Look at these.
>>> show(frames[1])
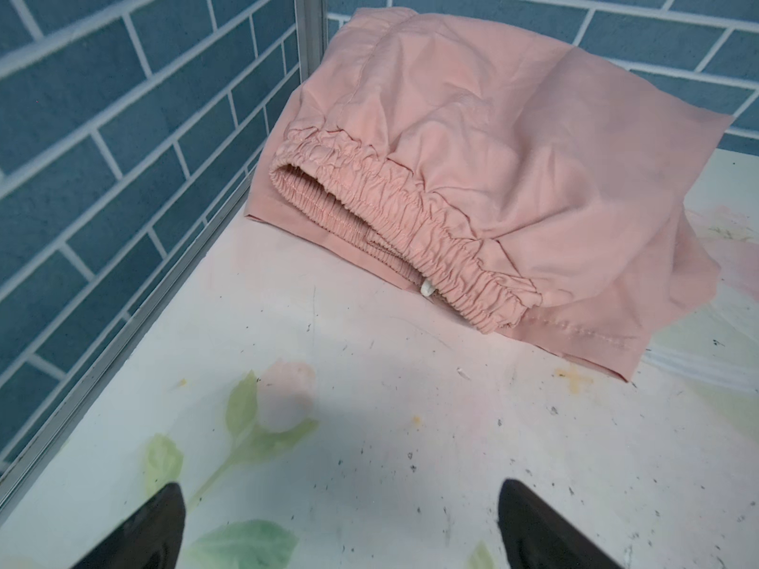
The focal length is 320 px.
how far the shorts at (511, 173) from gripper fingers 8 in
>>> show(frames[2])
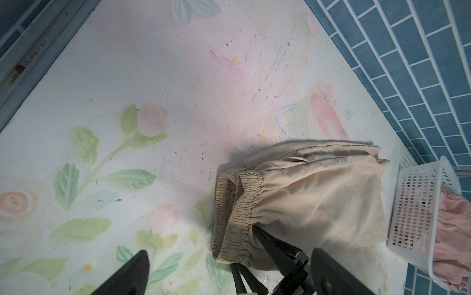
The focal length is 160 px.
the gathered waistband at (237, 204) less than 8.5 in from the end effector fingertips yes
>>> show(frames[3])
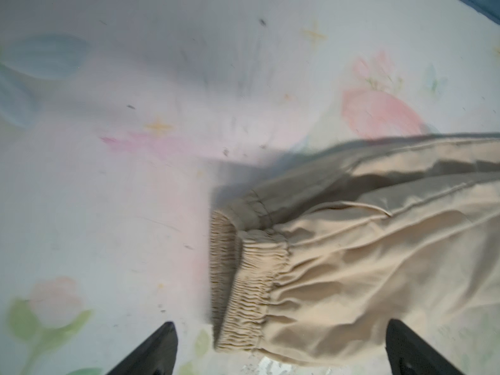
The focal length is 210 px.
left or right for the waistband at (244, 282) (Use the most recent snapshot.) left
